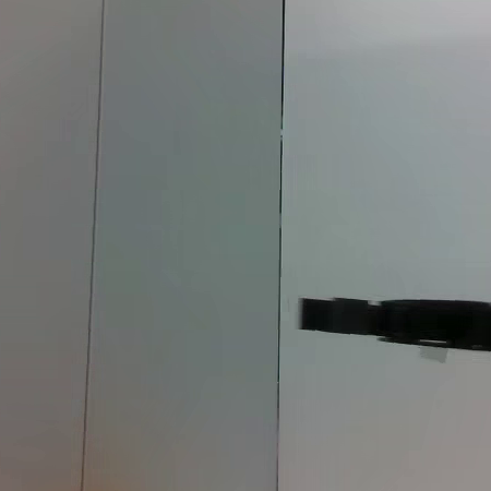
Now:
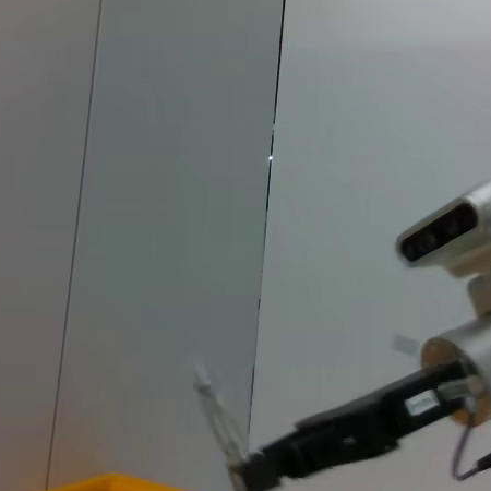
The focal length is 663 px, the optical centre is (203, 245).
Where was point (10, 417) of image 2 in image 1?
[38, 467]
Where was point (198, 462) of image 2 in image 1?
[229, 488]
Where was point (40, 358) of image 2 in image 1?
[65, 402]
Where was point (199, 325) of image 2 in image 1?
[221, 348]
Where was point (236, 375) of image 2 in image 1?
[261, 395]
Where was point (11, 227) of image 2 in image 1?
[27, 270]
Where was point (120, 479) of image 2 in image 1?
out of view
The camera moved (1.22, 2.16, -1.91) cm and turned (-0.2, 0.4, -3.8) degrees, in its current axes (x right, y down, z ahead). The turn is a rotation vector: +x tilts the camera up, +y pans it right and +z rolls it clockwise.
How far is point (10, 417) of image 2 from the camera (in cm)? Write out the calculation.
Match in image 1: (38, 467)
Lens distortion: small
Without the rotation = (38, 467) rotated by (0.2, -0.4, 3.8) degrees = (19, 453)
Disparity in y = 453 - 417 = 36 px
Pixels from centre = 453 - 245 = 208 px
Depth = (focal length × move down - pixels from centre × move ahead) / disparity = (663 × 2.16 - 208 × (-1.91)) / 36 = (1432.08 - (-397.28)) / 36 = 1829.36 / 36 = 50.8 cm
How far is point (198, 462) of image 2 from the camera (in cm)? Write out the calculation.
Match in image 1: (229, 488)
Lens distortion: small
Without the rotation = (229, 488) rotated by (0.2, -0.4, 3.8) degrees = (208, 486)
Disparity in y = 486 - 462 = 24 px
Pixels from centre = 486 - 245 = 241 px
Depth = (focal length × move down - pixels from centre × move ahead) / disparity = (663 × 2.16 - 241 × (-1.91)) / 24 = (1432.08 - (-460.31)) / 24 = 1892.39 / 24 = 78.8 cm
